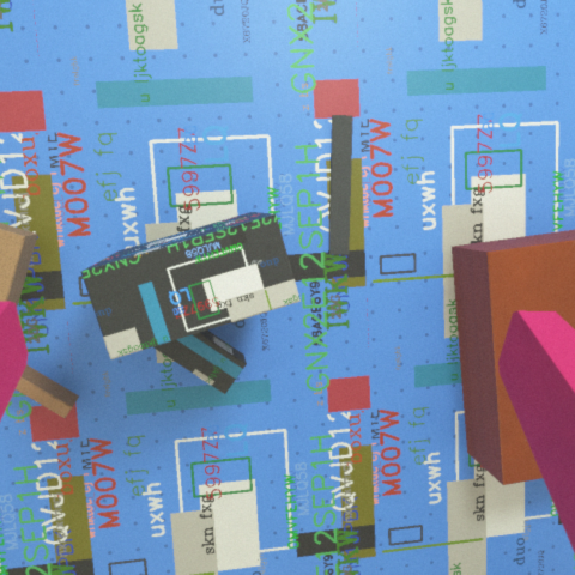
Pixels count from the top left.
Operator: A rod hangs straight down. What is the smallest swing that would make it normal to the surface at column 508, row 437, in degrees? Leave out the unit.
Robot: 0
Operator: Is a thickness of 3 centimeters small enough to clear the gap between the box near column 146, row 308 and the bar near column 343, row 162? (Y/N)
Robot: Y
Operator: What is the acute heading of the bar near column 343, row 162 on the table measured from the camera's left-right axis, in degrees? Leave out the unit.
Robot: 89
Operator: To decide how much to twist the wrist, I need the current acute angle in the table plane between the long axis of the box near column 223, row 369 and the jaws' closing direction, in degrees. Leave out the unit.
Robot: 35
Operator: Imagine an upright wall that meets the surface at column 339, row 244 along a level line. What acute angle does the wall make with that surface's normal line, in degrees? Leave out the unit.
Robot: 0
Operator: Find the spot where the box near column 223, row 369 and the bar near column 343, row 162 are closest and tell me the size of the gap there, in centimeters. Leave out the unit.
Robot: 9
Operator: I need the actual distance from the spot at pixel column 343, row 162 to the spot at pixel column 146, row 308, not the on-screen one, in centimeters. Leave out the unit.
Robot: 19
